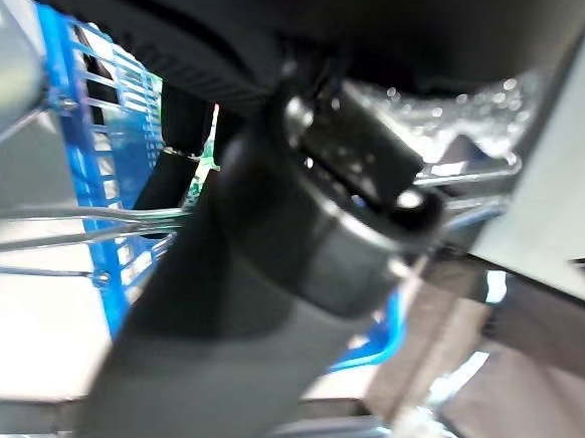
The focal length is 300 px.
How far is pixel [506, 415] from where the picture was taken?

775 millimetres from the camera.

Pixel [538, 352] and pixel [2, 372]: which of them is farther from the lens?

Farther: pixel [538, 352]

Distance from pixel [27, 143] to pixel [10, 196]?

approx 85 millimetres

